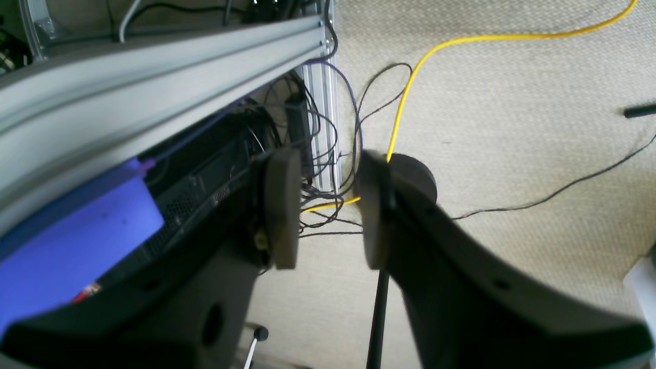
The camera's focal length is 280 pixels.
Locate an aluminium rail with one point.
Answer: (x=153, y=77)
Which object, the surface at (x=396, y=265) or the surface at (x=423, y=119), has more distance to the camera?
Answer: surface at (x=423, y=119)
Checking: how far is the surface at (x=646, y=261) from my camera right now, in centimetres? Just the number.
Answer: 69
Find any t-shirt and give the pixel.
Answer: Not visible.
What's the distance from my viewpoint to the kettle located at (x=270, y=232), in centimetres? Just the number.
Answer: Kettle not found.
